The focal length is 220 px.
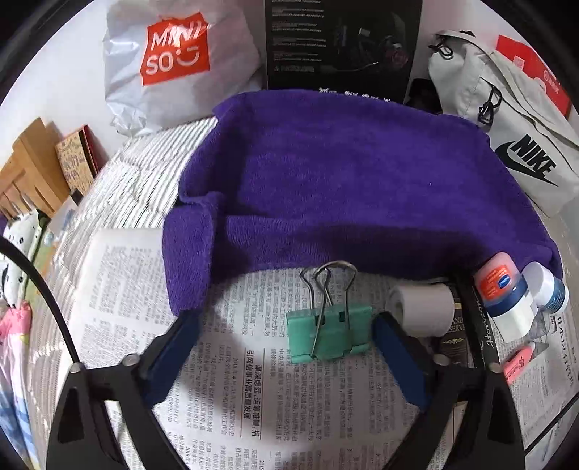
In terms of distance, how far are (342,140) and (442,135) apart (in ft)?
0.495

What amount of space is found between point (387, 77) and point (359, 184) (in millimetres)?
223

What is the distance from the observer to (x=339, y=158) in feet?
0.597

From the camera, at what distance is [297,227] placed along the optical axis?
102mm

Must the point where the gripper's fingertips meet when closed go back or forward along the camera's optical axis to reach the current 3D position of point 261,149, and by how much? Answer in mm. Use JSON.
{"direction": "forward", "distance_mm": 61}

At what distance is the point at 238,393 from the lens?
9.4 cm

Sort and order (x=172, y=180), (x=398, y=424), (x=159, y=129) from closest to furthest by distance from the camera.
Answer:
(x=398, y=424) → (x=172, y=180) → (x=159, y=129)

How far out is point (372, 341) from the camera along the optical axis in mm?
104

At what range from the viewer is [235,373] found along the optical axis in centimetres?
9.9

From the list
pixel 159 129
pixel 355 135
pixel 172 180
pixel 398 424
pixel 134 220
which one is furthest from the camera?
pixel 159 129

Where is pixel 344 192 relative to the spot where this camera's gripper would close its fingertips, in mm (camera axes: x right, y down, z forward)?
(44, -80, 28)

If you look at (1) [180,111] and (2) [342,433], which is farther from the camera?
(1) [180,111]

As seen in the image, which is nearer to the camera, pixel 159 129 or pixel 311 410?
pixel 311 410

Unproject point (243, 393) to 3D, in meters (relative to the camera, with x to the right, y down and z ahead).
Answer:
(-0.021, 0.071, 0.094)

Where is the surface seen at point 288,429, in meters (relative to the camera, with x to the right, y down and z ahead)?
(0.001, 0.087, 0.083)

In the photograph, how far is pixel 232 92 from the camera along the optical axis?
0.760 ft

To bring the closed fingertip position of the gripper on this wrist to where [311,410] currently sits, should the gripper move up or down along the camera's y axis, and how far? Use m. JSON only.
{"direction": "down", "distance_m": 0.043}

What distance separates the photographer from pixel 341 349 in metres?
0.099

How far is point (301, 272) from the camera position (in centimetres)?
12.7

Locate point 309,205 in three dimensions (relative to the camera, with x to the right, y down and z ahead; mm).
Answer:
(16, -32, 151)

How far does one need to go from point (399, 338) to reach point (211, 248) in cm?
9.0

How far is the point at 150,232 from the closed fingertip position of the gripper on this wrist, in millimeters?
115

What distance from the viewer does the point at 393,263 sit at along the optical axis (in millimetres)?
111

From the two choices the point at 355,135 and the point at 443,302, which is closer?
the point at 443,302

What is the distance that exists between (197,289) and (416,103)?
42.3cm

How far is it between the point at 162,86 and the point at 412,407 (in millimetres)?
362
